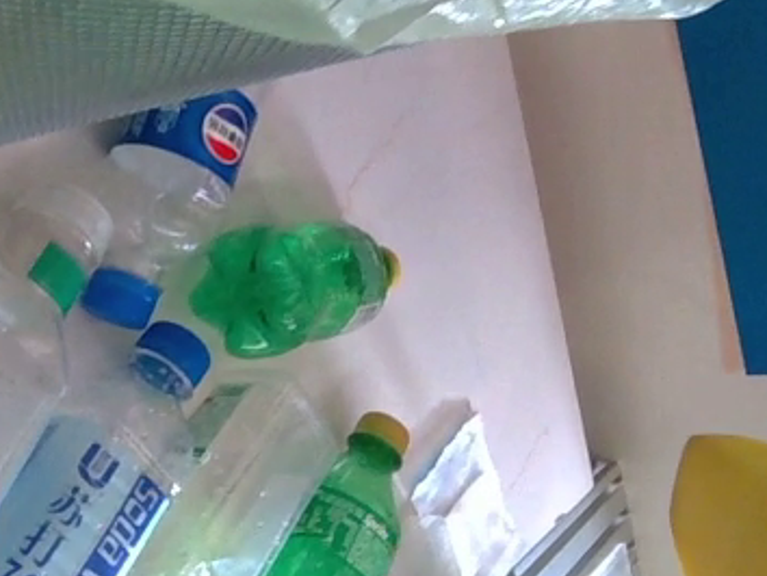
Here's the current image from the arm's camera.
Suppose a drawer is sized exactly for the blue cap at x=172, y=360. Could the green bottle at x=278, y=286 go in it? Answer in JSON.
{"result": "no"}

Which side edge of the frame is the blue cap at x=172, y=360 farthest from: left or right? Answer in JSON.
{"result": "right"}

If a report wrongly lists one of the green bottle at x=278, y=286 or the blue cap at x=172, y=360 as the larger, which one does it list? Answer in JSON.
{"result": "the blue cap"}

